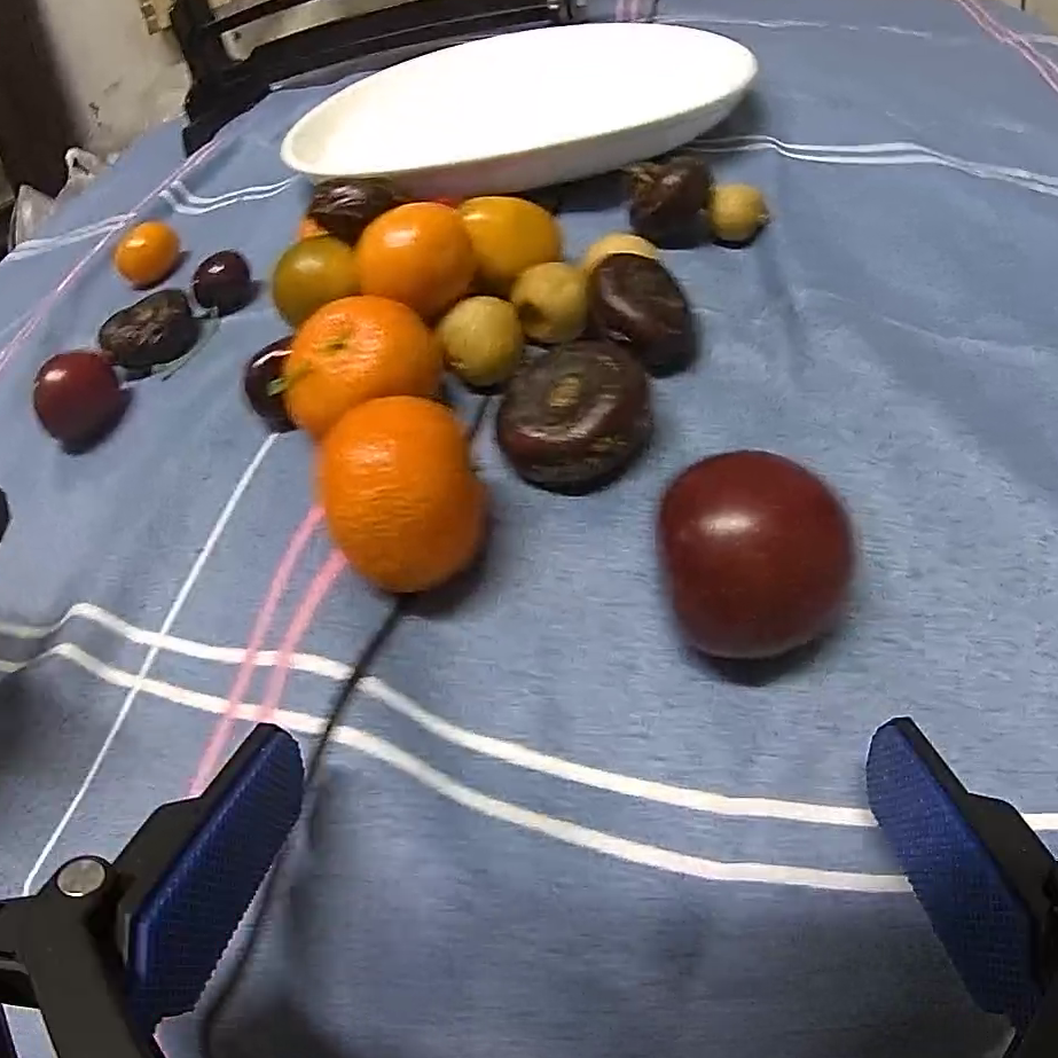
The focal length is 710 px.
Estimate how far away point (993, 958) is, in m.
0.063
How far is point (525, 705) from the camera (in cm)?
14.1
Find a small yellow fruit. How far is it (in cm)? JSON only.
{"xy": [548, 295], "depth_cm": 20.3}
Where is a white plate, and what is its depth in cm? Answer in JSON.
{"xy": [510, 114], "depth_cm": 35.5}
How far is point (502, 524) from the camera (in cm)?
17.3
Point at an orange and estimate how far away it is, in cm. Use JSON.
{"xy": [401, 496], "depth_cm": 13.9}
